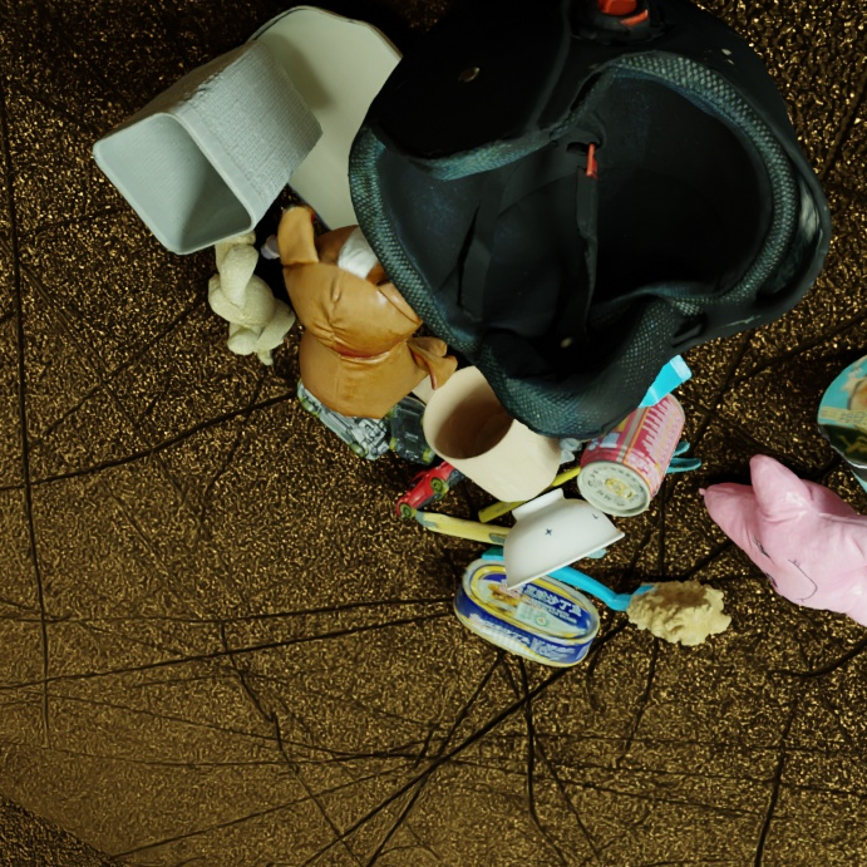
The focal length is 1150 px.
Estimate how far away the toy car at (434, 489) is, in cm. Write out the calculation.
Endpoints: (397, 514), (452, 466)
True span: about 6.8 cm
Span in the image = sqrt((452 - 397)^2 + (514 - 466)^2) = 73 px
Depth = focal length * true span / span in the image = 1150 * 6.8 / 73 = 107.1 cm
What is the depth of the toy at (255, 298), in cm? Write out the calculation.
Endpoints: (214, 246), (272, 362)
True span: about 10.8 cm
Span in the image = sqrt((272 - 214)^2 + (362 - 246)^2) = 130 px
Depth = focal length * true span / span in the image = 1150 * 10.8 / 130 = 95.5 cm
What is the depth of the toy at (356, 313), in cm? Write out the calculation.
Endpoints: (292, 207), (439, 386)
True span: about 16.9 cm
Span in the image = sqrt((439 - 292)^2 + (386 - 207)^2) = 232 px
Depth = focal length * true span / span in the image = 1150 * 16.9 / 232 = 83.8 cm
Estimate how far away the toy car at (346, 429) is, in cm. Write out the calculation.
Endpoints: (298, 402), (391, 444)
True span: about 9.3 cm
Span in the image = sqrt((391 - 298)^2 + (444 - 402)^2) = 102 px
Depth = focal length * true span / span in the image = 1150 * 9.3 / 102 = 104.9 cm
